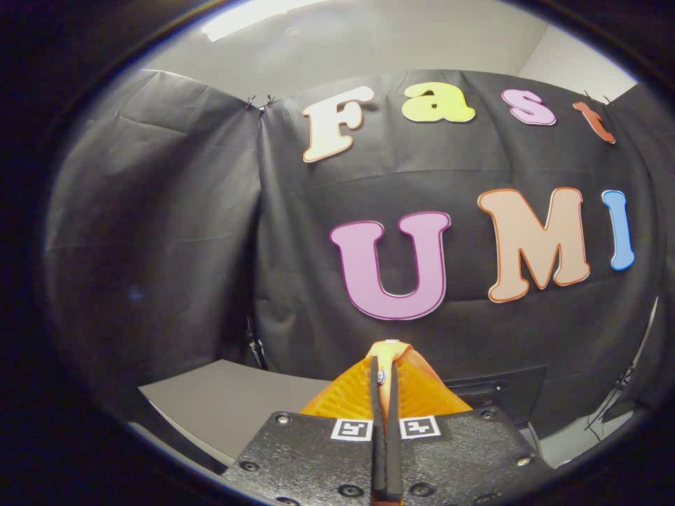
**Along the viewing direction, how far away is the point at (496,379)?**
26.6 centimetres.

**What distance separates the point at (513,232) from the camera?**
41.6 centimetres.

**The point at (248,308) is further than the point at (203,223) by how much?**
10.4 centimetres.

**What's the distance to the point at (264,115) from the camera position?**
76.8 centimetres.

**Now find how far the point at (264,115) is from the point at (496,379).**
120.2 centimetres.

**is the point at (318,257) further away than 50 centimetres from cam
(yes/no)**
Yes.

